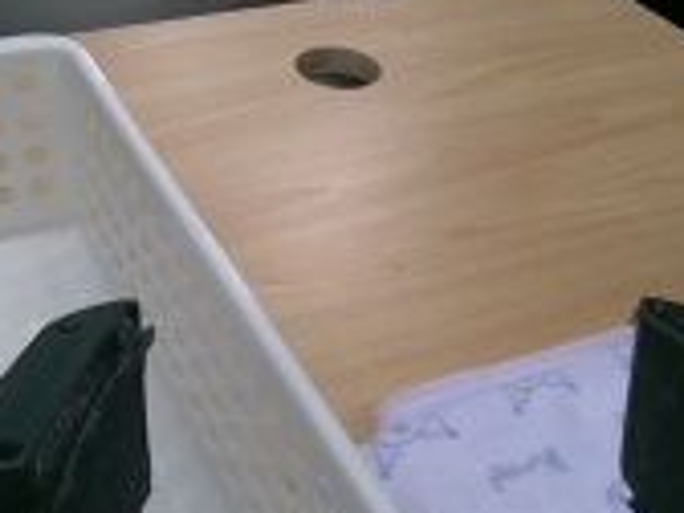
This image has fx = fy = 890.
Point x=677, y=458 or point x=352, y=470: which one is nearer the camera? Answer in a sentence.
Looking at point x=677, y=458 and point x=352, y=470, the camera sits closer to point x=677, y=458.
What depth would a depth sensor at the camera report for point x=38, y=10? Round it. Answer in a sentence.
The distance from the camera to point x=38, y=10 is 1.80 metres.
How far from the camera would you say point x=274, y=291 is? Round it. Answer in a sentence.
From where the picture was taken, point x=274, y=291 is about 0.36 metres away.
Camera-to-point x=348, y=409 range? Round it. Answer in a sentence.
Point x=348, y=409 lies at roughly 0.32 metres from the camera.
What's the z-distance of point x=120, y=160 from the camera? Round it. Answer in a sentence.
The picture puts point x=120, y=160 at a depth of 0.30 metres.
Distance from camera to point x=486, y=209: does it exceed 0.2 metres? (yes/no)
yes
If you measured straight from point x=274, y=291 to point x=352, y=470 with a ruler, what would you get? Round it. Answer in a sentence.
The Euclidean distance from point x=274, y=291 to point x=352, y=470 measures 0.17 metres.
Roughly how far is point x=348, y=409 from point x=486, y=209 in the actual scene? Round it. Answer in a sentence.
In the real scene, point x=348, y=409 and point x=486, y=209 are separated by 0.15 metres, point to point.
